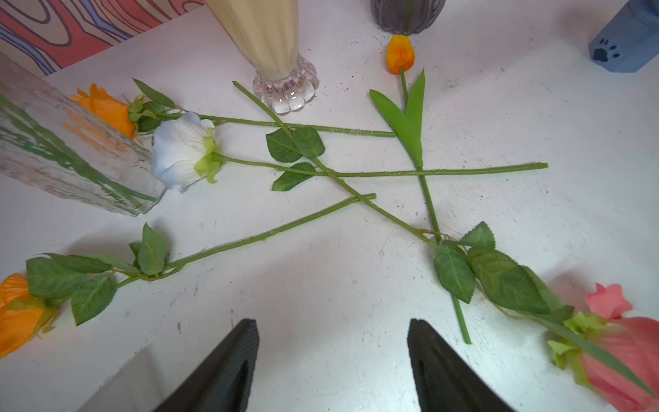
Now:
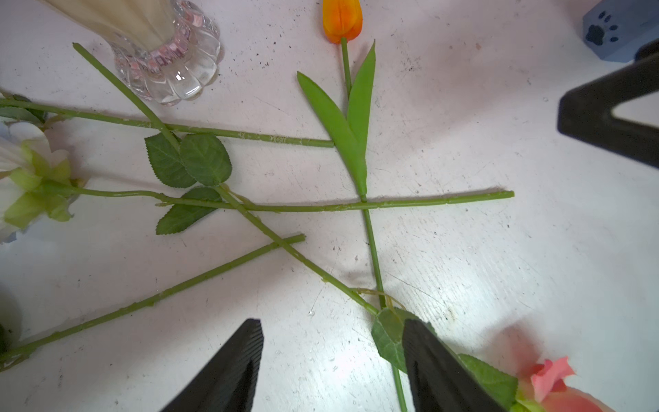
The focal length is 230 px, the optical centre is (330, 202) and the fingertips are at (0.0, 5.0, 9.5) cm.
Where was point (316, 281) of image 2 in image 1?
[385, 229]
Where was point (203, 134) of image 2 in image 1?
[307, 128]
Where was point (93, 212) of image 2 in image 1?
[229, 179]
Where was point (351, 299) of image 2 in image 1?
[415, 240]
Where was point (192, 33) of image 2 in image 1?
[303, 71]
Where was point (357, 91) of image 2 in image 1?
[412, 99]
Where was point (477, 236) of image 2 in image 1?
[520, 199]
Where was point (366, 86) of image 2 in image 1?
[419, 96]
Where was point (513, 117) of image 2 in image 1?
[539, 114]
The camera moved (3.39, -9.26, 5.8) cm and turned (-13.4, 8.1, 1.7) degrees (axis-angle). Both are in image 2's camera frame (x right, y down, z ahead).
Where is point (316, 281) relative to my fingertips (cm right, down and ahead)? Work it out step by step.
Match in image 1: (385, 229)
Lens distortion: small
Corrected for the turn = (385, 229) rotated by (13.4, -8.1, -1.7) degrees = (351, 174)
Disparity in y = 174 − 281 = -107 px
Pixels from centre = 174 − 202 = -28 px
Depth = (focal length × move down − pixels from centre × move ahead) / disparity = (230 × (-9.26) − (-28) × 5.8) / (-107) = (-2129.8 − (-162.4)) / (-107) = -1967.4 / (-107) = 18.4 cm
Right of the camera ≈ -1.1 cm
Down from the camera ≈ 5.9 cm
From the fingertips = (right, down, depth) − fingertips = (-1.1, 5.9, 18.4) − (0.0, 5.0, 9.5) = (-1.1, 0.9, 8.9) cm
If I closed now, would that point be between the fingertips? no
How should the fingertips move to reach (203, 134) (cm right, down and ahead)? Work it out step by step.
Match in image 1: (307, 128)
Lens distortion: small
Corrected for the turn = (307, 128) rotated by (13.4, -8.1, -1.7) degrees = (265, 61)
Disparity in y = 61 − 134 = -73 px
Pixels from centre = 61 − 202 = -141 px
Depth = (focal length × move down − pixels from centre × move ahead) / disparity = (230 × (-9.26) − (-141) × 5.8) / (-73) = (-2129.8 − (-817.8)) / (-73) = -1312 / (-73) = 18.0 cm
Right of the camera ≈ -10.0 cm
Down from the camera ≈ -4.9 cm
From the fingertips = (right, down, depth) − fingertips = (-10.0, -4.9, 18.0) − (0.0, 5.0, 9.5) = (-10.0, -9.9, 8.5) cm
If I closed now, would that point be between the fingertips? no
